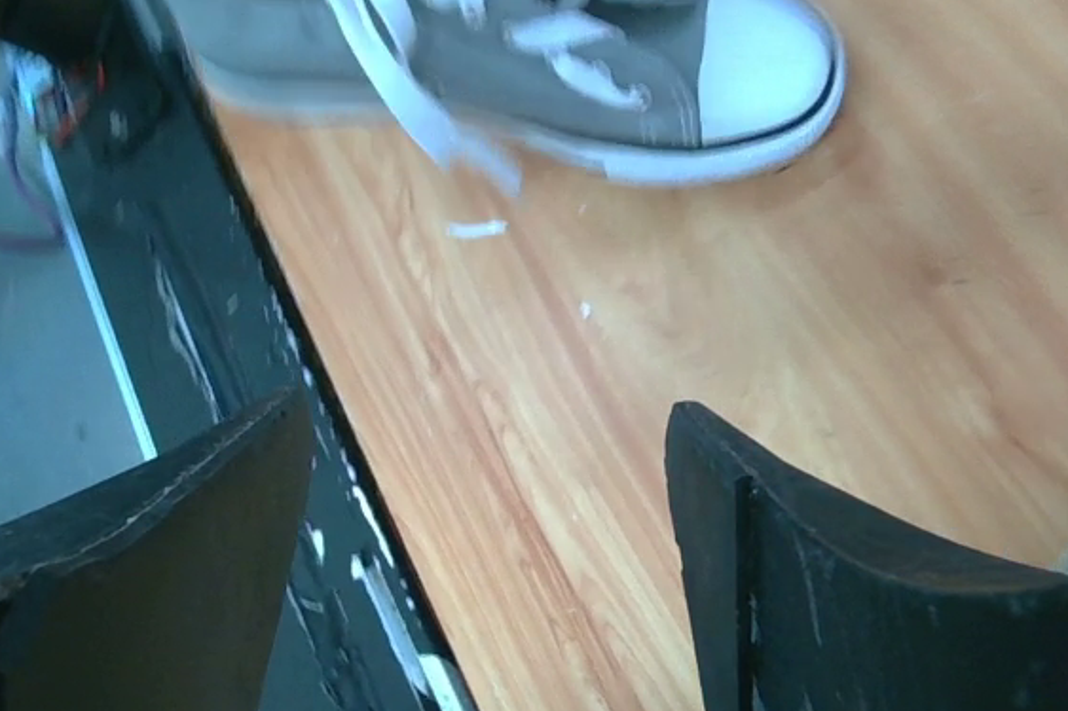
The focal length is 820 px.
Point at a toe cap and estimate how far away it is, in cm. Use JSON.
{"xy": [769, 57], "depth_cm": 29.8}
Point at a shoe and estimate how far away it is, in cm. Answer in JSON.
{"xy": [634, 57], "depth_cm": 29.2}
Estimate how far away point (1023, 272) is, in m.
0.29
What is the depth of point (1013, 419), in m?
0.29
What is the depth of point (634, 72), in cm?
29.2
